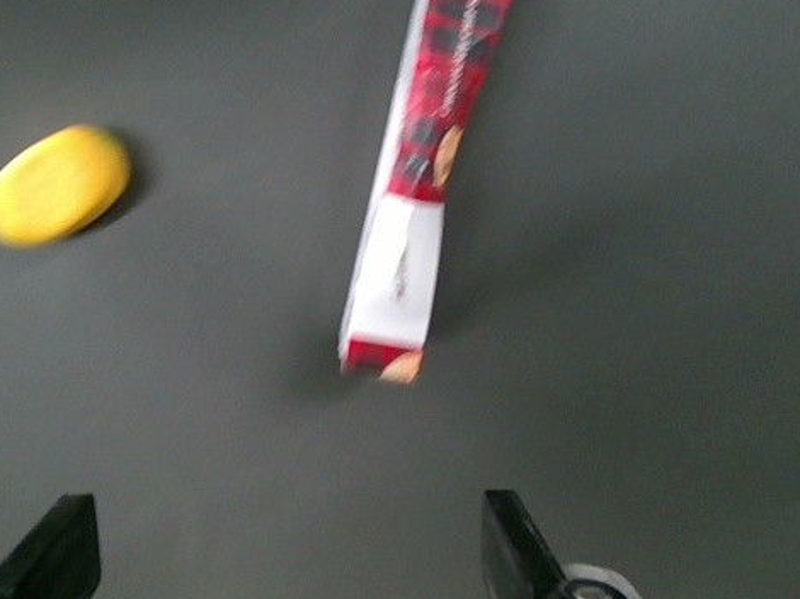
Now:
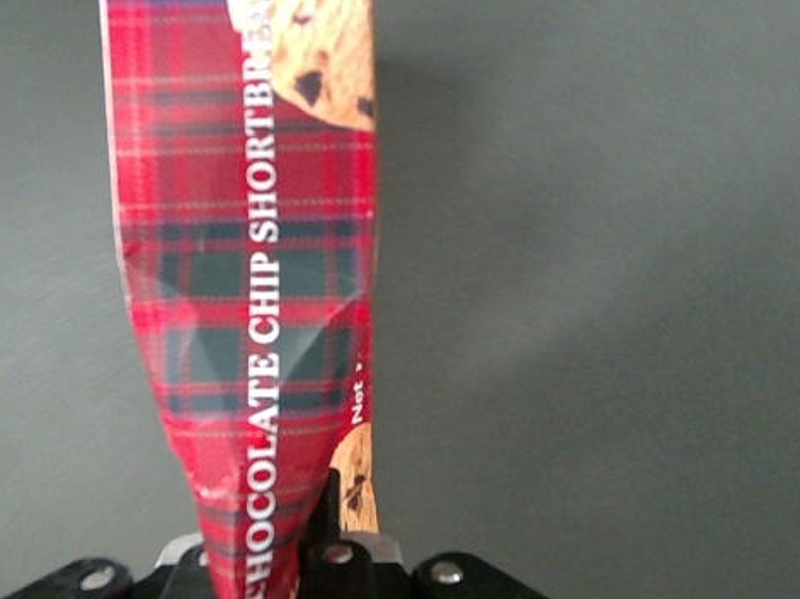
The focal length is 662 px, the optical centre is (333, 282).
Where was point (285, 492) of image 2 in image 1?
moved
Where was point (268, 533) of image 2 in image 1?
moved
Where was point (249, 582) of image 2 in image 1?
moved
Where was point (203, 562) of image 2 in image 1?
on the gripper
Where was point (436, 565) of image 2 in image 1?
on the gripper
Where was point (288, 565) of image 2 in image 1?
on the gripper
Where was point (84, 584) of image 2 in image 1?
on the gripper
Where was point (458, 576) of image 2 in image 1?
on the gripper
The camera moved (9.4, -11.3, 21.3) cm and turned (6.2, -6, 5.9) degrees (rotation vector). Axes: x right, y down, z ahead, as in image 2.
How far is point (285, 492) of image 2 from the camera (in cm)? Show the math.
Same point in image 1: it moved, so can't triangulate
Estimated depth ≈ 9.1 cm
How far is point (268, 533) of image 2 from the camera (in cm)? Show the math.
Same point in image 1: it moved, so can't triangulate
Estimated depth ≈ 9.2 cm
